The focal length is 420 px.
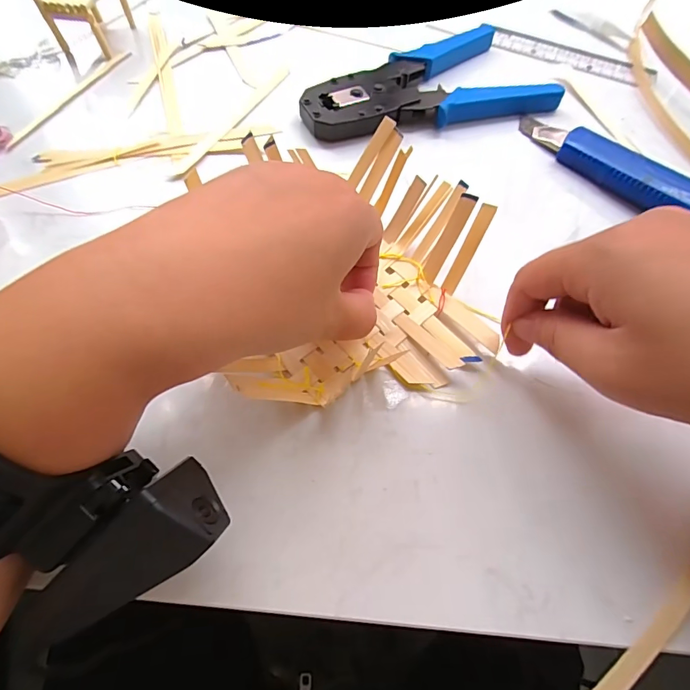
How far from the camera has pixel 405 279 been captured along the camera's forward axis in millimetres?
247

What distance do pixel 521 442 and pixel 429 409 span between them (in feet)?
0.156

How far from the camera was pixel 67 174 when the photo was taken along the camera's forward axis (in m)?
0.278

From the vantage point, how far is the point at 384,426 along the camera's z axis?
8.25 inches

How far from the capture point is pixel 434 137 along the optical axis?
0.317 meters

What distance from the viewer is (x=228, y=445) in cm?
20.3

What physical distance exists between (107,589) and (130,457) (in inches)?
1.75

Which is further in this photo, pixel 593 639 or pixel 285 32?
pixel 285 32

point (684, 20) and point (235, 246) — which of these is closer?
point (235, 246)

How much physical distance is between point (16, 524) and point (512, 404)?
0.205 m

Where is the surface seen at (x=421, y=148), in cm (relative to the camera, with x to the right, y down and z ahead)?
(5.6, -14.5, 31.4)

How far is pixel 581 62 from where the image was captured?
1.188 ft

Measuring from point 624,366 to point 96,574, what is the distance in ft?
0.617

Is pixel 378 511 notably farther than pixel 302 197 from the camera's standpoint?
Yes

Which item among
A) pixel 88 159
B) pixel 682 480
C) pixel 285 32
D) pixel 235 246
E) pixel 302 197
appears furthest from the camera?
pixel 285 32

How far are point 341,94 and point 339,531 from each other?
0.287m

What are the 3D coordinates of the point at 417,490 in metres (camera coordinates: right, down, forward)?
(0.034, 0.067, 0.196)

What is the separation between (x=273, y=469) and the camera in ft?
0.651

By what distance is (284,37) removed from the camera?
36.5 centimetres

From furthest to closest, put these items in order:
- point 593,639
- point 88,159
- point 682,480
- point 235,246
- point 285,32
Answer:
point 285,32 → point 88,159 → point 682,480 → point 593,639 → point 235,246

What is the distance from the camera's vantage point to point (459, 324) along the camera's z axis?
0.755ft

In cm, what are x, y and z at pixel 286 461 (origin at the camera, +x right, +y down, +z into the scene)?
(-2.8, 5.5, 20.1)
